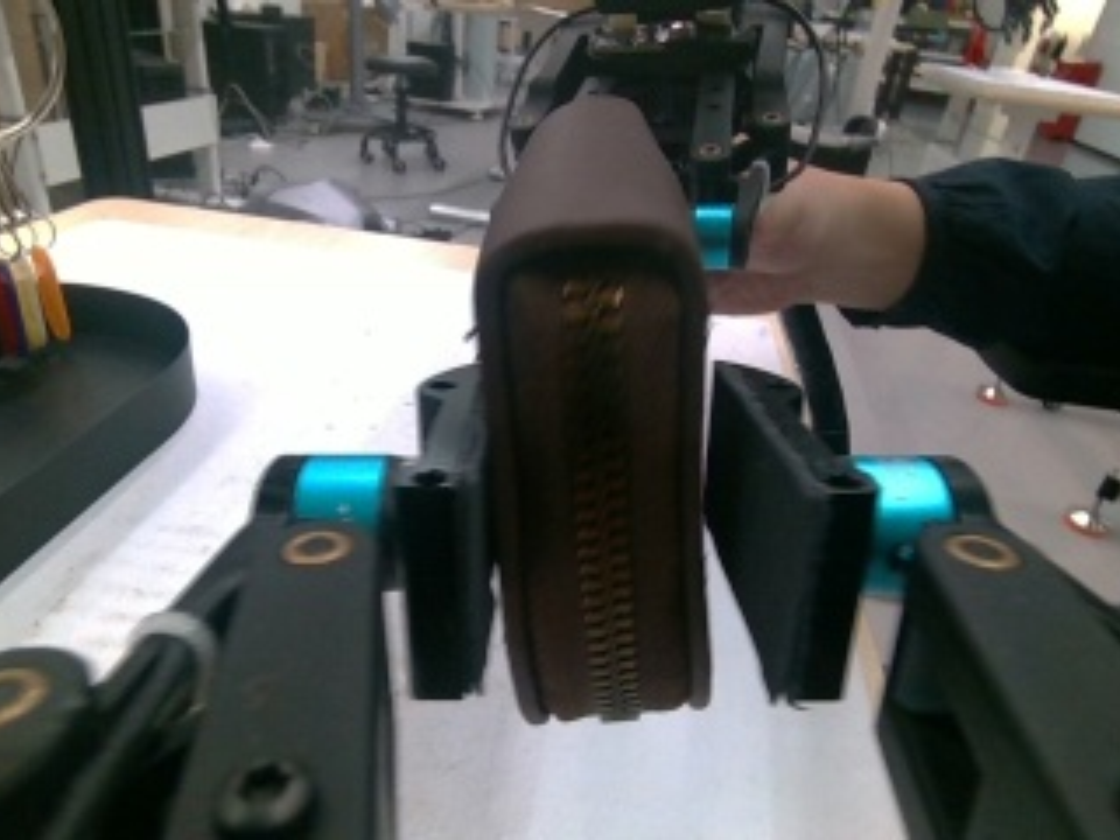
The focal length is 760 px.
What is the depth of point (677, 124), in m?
0.225
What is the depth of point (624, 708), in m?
0.096
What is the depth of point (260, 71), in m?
3.443
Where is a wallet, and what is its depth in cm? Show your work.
Location: (600, 351)
Opposite edges: (484, 412), (701, 404)
Span in pixels = √((701 − 484)² + (412 − 404)²) = 217 px
Actual span ≈ 2.3 cm
Depth = focal length × actual span / span in pixels = 760 × 2.3 / 217 = 8.1 cm
